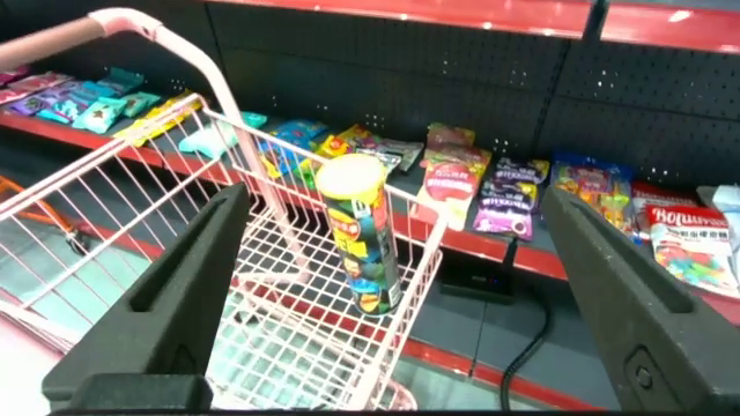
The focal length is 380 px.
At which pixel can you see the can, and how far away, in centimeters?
(361, 236), 39.5 centimeters

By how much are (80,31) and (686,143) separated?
1074 millimetres

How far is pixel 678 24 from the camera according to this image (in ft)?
1.34

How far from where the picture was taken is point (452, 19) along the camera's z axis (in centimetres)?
48.4

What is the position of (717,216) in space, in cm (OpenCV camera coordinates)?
(62.9, -0.3, 69.1)

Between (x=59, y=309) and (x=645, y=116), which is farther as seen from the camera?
(x=59, y=309)

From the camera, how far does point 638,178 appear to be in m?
0.84

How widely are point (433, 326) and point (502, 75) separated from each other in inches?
25.71

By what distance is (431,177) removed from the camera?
800 millimetres

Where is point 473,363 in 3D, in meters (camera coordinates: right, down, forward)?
(0.255, 0.378, 0.970)

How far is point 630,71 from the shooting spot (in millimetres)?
711

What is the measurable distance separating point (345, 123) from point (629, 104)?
25.44 inches

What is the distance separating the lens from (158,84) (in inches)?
46.42

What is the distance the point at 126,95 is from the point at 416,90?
874 mm

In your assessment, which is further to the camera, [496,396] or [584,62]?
[496,396]

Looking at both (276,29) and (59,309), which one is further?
(59,309)

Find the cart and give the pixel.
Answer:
[127,198]

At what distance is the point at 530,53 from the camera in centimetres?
75.0

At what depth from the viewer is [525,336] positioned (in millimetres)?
1000
